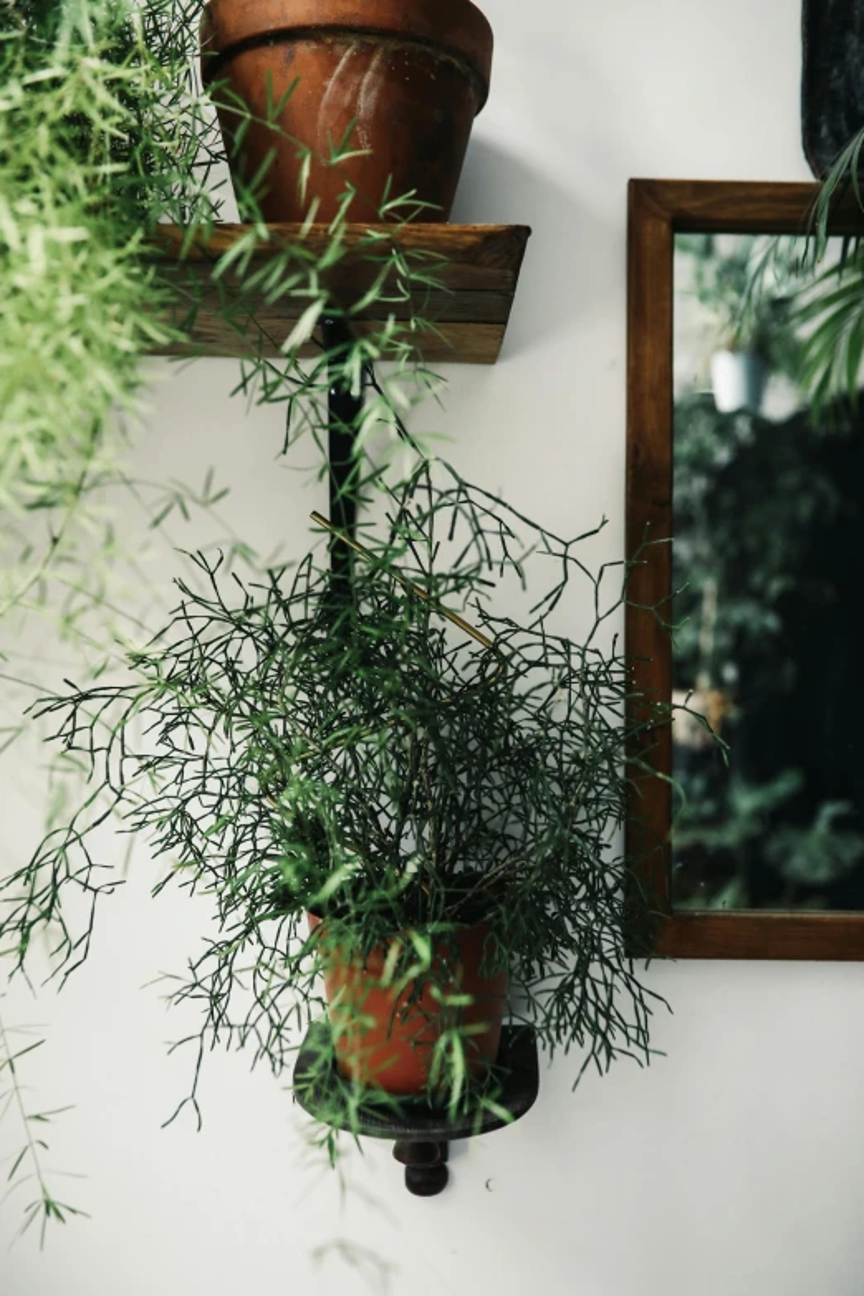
Prompt: What's the actual width across the terracotta pot at (411, 1015)?
Response: About 110 millimeters.

Prompt: distance camera the terracotta pot at (411, 1015)
Response: About 856 millimeters.

